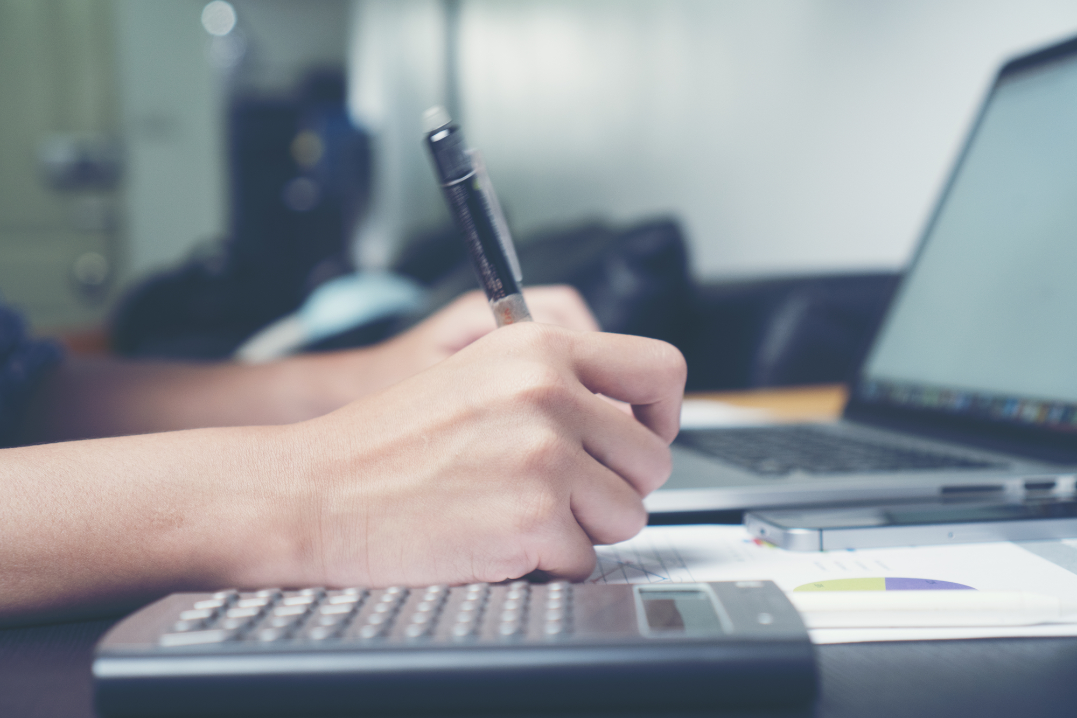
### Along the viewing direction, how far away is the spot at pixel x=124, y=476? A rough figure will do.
26 cm

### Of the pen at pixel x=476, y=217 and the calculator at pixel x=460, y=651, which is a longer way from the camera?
the pen

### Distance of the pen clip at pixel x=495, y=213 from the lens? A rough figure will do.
28 cm

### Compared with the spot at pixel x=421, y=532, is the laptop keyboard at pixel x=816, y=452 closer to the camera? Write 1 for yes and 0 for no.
0

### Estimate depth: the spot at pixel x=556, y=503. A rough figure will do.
26 cm

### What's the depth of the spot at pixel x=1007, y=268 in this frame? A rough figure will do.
42 cm

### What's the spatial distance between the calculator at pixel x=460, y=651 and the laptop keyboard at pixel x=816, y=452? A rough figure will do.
22 cm

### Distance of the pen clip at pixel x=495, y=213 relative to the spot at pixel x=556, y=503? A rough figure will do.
8 cm

